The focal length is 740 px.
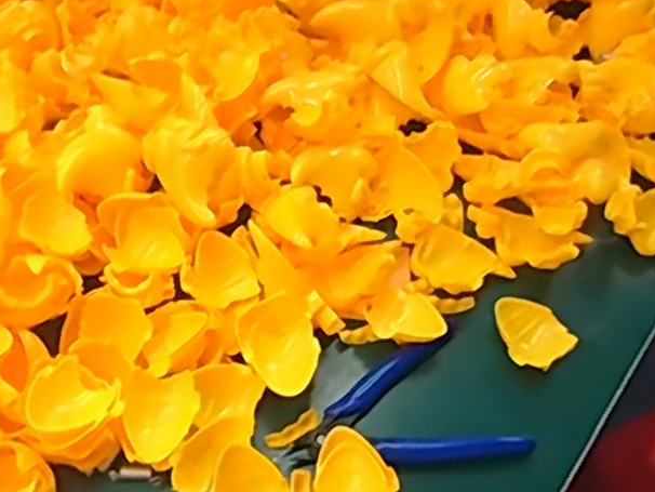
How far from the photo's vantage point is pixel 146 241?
1.442 feet

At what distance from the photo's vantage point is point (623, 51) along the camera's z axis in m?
0.557

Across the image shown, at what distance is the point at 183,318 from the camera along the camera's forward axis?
0.410 metres

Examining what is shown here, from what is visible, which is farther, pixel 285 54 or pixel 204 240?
pixel 285 54

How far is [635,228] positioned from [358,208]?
16.8 centimetres

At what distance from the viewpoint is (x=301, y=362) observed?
0.393m

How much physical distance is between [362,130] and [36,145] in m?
0.201

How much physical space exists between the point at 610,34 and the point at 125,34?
37.0 centimetres

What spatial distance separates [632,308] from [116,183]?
1.038ft

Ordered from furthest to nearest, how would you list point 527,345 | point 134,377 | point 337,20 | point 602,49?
1. point 602,49
2. point 337,20
3. point 527,345
4. point 134,377

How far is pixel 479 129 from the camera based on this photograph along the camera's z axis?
1.634ft

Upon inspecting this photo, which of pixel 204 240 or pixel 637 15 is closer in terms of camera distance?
pixel 204 240

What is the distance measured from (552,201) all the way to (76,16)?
356mm

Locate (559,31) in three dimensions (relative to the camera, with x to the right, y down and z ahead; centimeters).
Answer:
(17.8, -16.5, 57.3)

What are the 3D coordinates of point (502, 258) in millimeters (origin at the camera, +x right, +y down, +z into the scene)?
(107, 8, 462)

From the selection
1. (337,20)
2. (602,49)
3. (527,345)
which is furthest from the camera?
(602,49)

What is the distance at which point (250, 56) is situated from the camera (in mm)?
479

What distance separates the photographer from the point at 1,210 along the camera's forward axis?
0.388 meters

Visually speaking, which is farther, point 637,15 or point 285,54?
point 637,15

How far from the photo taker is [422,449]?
15.39 inches

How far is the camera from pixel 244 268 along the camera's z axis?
43.7 cm

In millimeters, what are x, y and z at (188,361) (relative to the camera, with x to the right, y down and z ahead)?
(-76, 63, 405)

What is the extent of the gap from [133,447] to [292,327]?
10.4 cm
